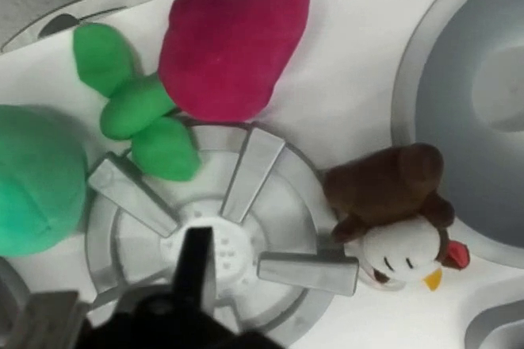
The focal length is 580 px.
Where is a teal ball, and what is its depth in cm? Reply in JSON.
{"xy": [9, 178], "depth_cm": 23.9}
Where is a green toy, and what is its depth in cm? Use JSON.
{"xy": [140, 107], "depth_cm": 26.9}
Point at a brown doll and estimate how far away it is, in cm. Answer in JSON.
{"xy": [383, 184], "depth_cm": 25.8}
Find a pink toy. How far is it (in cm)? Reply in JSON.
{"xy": [235, 47], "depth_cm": 24.0}
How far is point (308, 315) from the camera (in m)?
0.305
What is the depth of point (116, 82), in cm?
27.6
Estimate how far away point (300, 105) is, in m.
0.286
